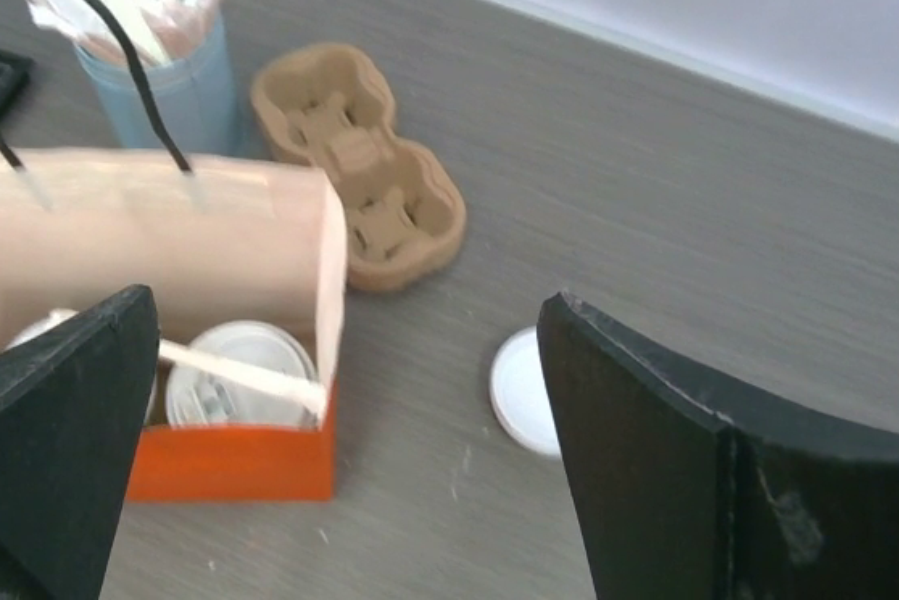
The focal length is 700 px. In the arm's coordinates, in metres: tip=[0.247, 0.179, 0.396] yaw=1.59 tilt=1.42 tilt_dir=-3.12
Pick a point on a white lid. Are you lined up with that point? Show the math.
White lid: at (517, 378)
Where the gripper would land if it went straight down: (347, 539)
Error right in the image ~ 0.124 m
Error up in the image ~ 0.106 m
Image right, in the arm's axes = (cos(yaw), sin(yaw)) = (cos(1.59), sin(1.59)) = (-0.019, 1.000)
Image up, in the arm's axes = (-sin(yaw), cos(yaw)) = (-1.000, -0.019)
Move = error right * image right + error up * image up = 0.124 * (-0.019, 1.000) + 0.106 * (-1.000, -0.019) = (-0.108, 0.122) m
Goal = tip + move = (0.247, 0.179) + (-0.108, 0.122) = (0.139, 0.301) m
Length of the move = sqrt((-0.108)**2 + 0.122**2) = 0.163 m
Lined up (within 0.02 m)? 0.163 >= 0.02, so no
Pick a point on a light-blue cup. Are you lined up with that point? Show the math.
Light-blue cup: at (200, 100)
Where the gripper would land if it went straight down: (347, 539)
Error right in the image ~ -0.112 m
Error up in the image ~ 0.283 m
Image right, in the arm's axes = (cos(yaw), sin(yaw)) = (cos(1.59), sin(1.59)) = (-0.019, 1.000)
Image up, in the arm's axes = (-sin(yaw), cos(yaw)) = (-1.000, -0.019)
Move = error right * image right + error up * image up = -0.112 * (-0.019, 1.000) + 0.283 * (-1.000, -0.019) = (-0.281, -0.117) m
Goal = tip + move = (0.247, 0.179) + (-0.281, -0.117) = (-0.034, 0.062) m
Length of the move = sqrt((-0.281)**2 + (-0.117)**2) = 0.304 m
Lined up (within 0.02 m)? 0.304 >= 0.02, so no
